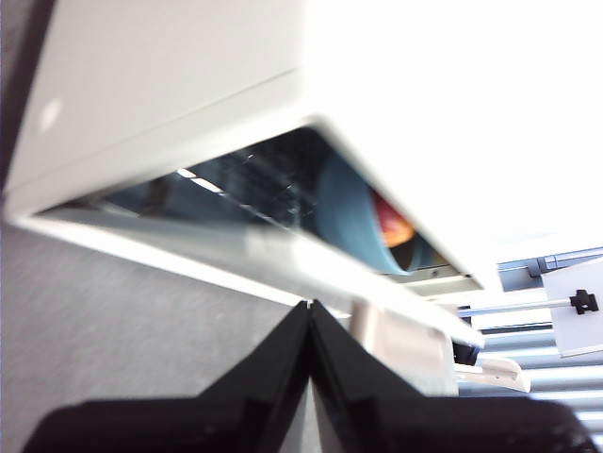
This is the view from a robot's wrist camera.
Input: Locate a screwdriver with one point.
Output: I can't tell, because I don't see any screwdriver.
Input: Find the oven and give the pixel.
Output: x=142, y=85
